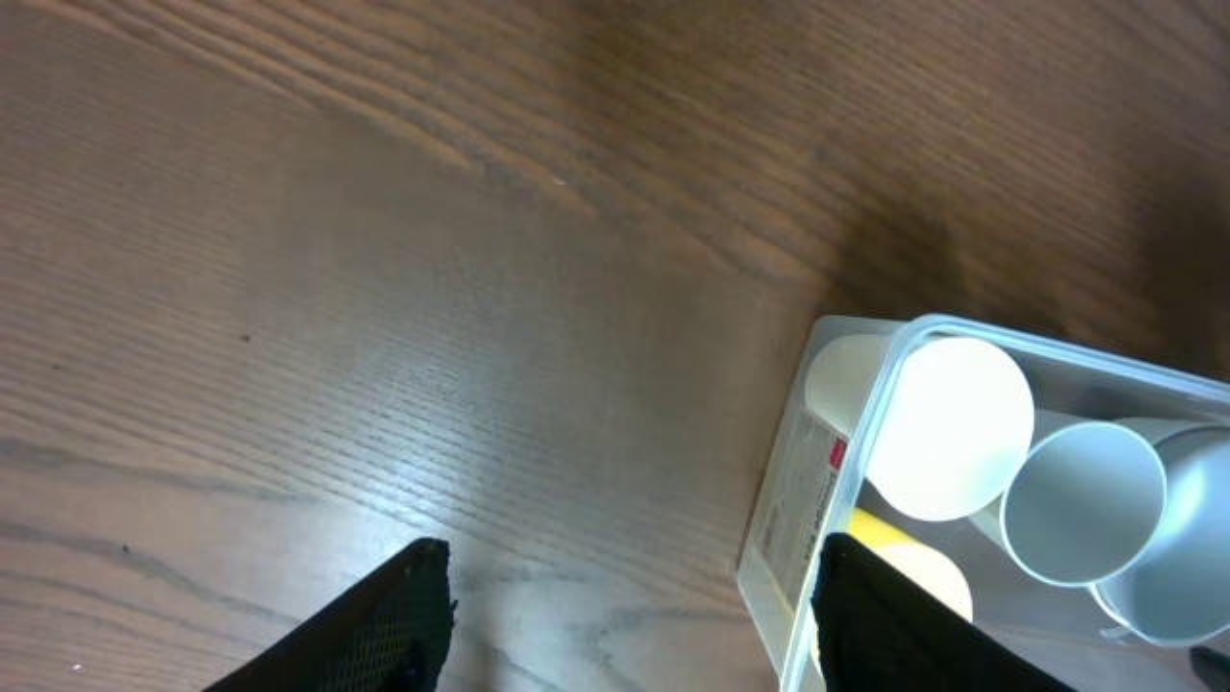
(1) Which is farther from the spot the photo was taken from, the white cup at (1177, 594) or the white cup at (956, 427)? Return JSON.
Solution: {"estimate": "white cup at (1177, 594)"}
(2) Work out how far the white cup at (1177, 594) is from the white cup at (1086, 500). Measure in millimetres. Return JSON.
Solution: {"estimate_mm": 104}
